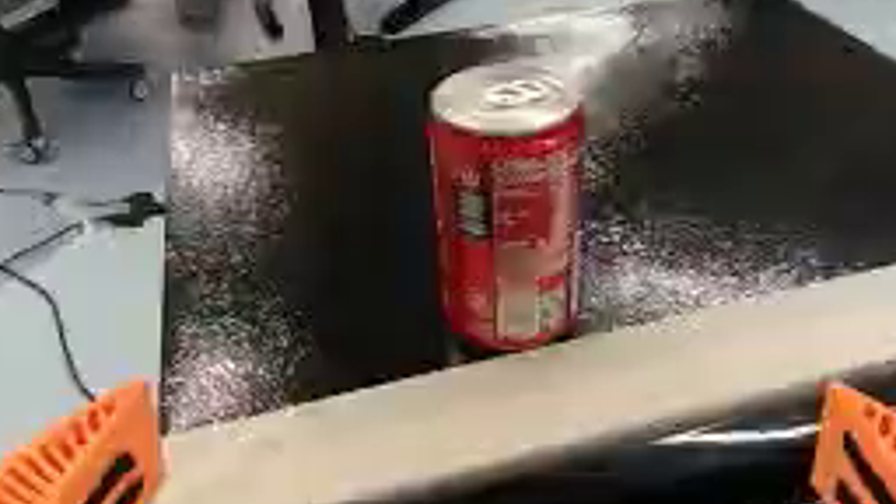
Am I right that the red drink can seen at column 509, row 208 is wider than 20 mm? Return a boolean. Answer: True
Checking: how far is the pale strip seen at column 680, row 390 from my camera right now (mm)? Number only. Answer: 322
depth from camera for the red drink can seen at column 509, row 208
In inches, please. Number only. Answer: 11.8
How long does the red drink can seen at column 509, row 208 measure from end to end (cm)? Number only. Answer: 11.5
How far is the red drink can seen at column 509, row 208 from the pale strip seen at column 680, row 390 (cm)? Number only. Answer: 9.9
